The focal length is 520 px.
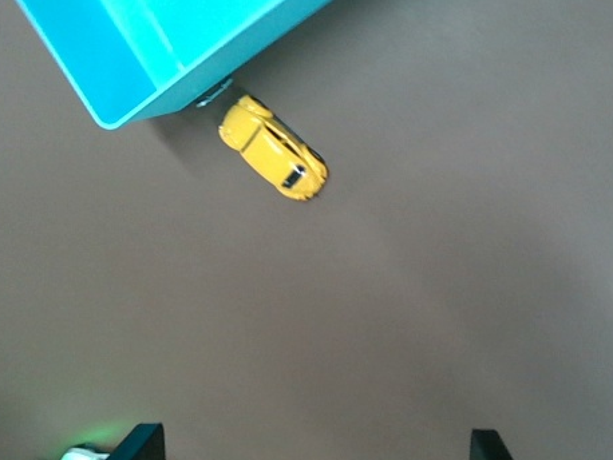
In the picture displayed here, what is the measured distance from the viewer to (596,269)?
438 mm

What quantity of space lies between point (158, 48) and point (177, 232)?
175 millimetres

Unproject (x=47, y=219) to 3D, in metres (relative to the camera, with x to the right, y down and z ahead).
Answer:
(-0.277, -0.010, 0.581)

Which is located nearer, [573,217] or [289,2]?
[289,2]

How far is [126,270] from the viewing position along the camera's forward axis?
0.570 meters

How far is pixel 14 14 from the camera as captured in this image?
533mm

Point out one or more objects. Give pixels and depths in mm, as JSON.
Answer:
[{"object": "bin", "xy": [186, 14], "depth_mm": 487}, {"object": "car", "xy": [273, 165], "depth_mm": 461}]

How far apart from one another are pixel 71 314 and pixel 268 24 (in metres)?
0.405

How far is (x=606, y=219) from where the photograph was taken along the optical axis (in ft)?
1.400

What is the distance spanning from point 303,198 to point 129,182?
0.613ft

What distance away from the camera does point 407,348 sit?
505mm

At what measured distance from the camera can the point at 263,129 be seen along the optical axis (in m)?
0.461

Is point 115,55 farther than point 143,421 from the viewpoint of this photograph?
No

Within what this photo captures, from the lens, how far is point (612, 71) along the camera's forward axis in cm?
40.1

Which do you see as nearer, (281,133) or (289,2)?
(289,2)

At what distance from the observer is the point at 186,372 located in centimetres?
58.2

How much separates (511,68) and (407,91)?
3.44 inches

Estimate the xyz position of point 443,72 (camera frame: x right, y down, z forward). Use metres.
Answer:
(0.116, -0.133, 0.437)
